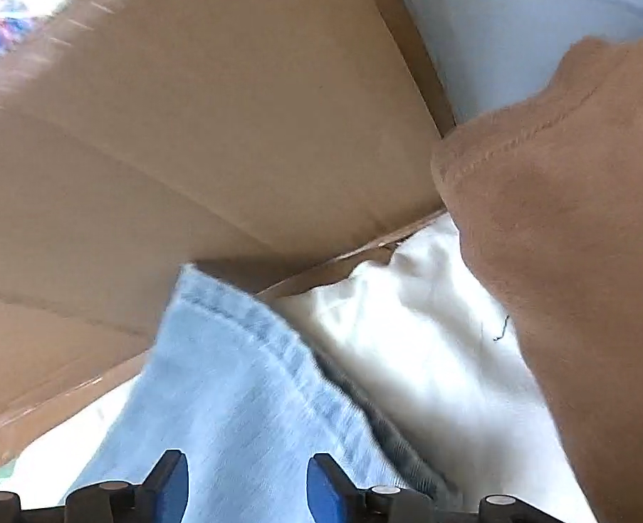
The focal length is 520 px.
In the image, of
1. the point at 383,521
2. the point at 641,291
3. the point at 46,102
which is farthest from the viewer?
the point at 46,102

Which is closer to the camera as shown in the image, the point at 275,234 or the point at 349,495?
the point at 349,495

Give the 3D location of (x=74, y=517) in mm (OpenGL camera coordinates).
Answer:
(-39, -40, -70)

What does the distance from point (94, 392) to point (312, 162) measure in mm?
232

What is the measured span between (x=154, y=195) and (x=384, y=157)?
0.326 ft

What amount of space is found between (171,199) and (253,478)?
13.9cm

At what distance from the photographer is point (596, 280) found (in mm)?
120

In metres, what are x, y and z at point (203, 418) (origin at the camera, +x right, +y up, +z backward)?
(-0.063, -0.084, -0.267)

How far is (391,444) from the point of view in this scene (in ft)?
0.69

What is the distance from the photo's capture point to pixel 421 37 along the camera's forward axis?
0.661 feet

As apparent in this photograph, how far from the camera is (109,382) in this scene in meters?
0.33

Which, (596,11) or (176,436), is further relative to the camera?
(176,436)

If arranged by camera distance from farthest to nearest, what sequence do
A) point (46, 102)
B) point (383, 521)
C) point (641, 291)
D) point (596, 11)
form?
1. point (596, 11)
2. point (46, 102)
3. point (641, 291)
4. point (383, 521)

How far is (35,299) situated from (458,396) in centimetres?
21.6

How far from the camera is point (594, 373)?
0.11 metres

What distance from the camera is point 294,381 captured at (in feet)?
0.82

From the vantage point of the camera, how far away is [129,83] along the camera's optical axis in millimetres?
150

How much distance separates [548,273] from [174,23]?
12.3 centimetres

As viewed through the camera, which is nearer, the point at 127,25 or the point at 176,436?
the point at 127,25

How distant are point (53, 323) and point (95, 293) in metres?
0.04

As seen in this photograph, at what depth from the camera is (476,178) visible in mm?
159

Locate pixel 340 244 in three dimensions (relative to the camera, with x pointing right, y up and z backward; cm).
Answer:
(1.1, 0.9, -28.7)

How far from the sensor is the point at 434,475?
0.20 m
